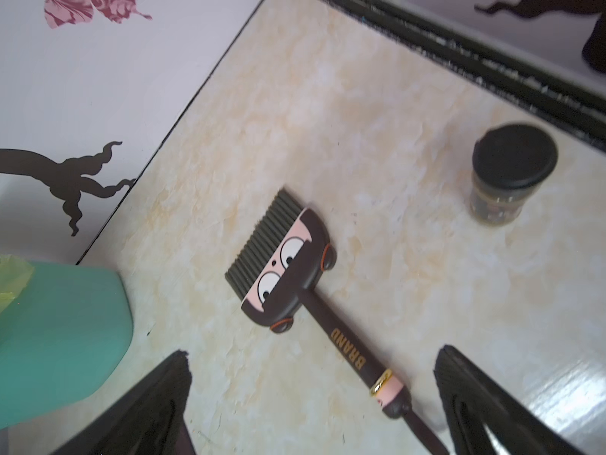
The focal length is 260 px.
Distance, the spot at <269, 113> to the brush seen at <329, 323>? 0.304 m.
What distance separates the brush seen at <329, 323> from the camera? 0.276 m.
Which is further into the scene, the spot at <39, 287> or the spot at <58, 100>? The spot at <58, 100>.
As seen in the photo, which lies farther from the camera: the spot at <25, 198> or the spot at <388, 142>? The spot at <25, 198>.
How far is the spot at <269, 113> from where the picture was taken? 0.401 m.
